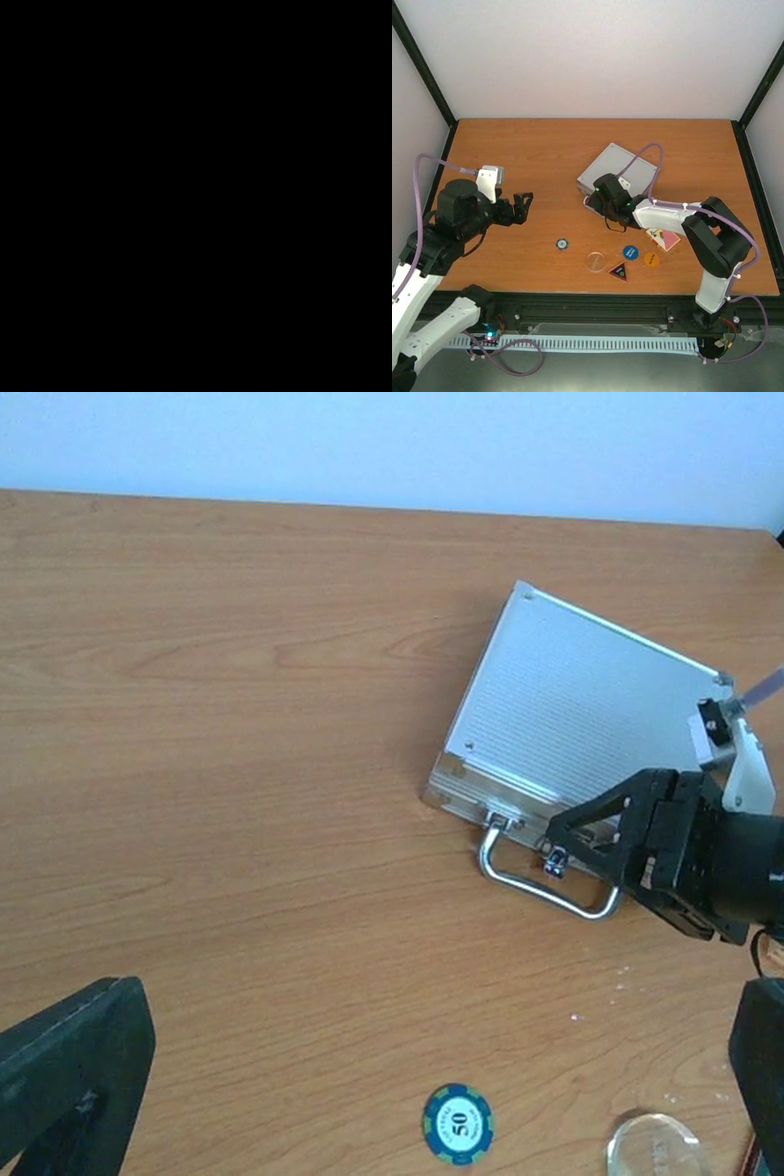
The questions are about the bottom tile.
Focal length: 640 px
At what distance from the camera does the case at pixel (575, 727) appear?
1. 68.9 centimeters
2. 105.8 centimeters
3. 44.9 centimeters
3

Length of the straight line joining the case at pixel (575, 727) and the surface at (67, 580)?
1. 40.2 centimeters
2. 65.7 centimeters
1

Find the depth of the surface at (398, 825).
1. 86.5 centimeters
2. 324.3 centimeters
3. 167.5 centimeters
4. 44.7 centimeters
4

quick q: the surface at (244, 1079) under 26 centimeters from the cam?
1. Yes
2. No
2

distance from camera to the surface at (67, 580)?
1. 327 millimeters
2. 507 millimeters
2

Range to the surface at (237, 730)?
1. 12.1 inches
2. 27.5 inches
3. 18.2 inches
3

